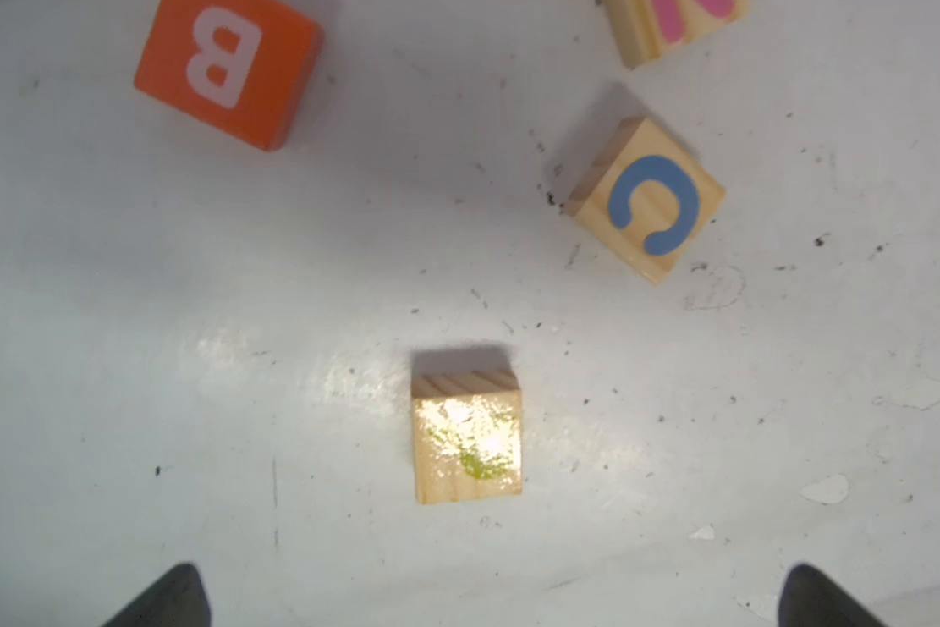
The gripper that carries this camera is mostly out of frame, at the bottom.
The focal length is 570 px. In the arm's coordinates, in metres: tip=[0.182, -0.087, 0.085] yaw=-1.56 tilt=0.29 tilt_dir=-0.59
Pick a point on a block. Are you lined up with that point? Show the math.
Block: pixel (228, 58)
Where the gripper would land: (462, 423)
Error right in the image ≈ -0.049 m
Error up in the image ≈ 0.086 m
Image right, in the arm's axes = (cos(yaw), sin(yaw)) = (cos(-1.56), sin(-1.56)) = (0.011, -1.000)
Image up, in the arm's axes = (-sin(yaw), cos(yaw)) = (1.000, 0.011)
Move = error right × image right + error up × image up = -0.049 × (0.011, -1.000) + 0.086 × (1.000, 0.011) = (0.085, 0.050) m
Goal = tip + move = (0.182, -0.087) + (0.085, 0.050) = (0.267, -0.037) m
Distance to move = √(0.085² + 0.050²) = 0.099 m
Lined up (within 0.02 m)? 0.099 ≥ 0.02, so no
